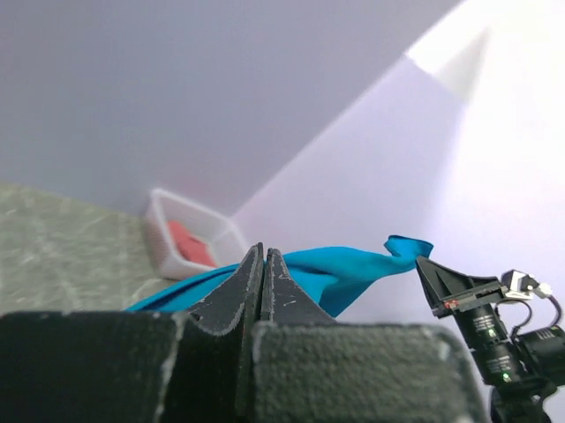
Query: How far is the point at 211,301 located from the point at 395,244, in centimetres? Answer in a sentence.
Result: As the crow flies, the point at 211,301 to the point at 395,244 is 51.6 cm.
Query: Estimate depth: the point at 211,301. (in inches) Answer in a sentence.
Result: The camera is separated from the point at 211,301 by 3.4 in.
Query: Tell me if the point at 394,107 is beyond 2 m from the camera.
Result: no
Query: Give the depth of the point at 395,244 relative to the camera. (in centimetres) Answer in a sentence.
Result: The point at 395,244 lies at roughly 56.0 cm from the camera.
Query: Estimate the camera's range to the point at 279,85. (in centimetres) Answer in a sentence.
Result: Along the camera's viewing axis, the point at 279,85 is 88.6 cm out.
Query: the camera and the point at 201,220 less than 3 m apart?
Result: yes
